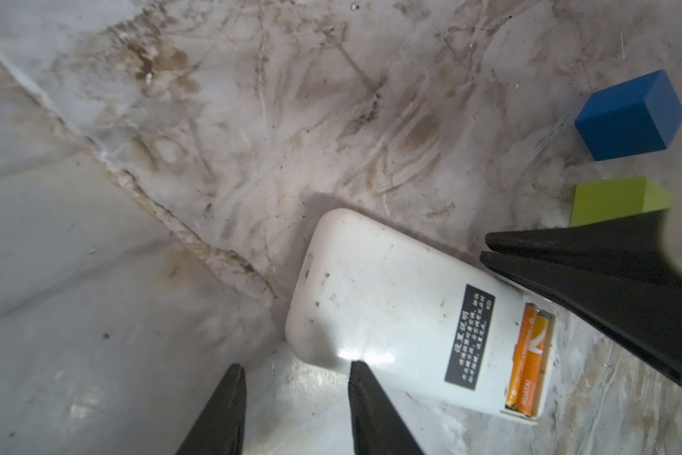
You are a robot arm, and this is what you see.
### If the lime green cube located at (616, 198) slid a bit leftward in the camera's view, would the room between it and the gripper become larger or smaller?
Smaller

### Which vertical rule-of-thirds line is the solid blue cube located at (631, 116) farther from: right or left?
Left

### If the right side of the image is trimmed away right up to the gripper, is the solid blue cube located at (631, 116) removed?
Yes

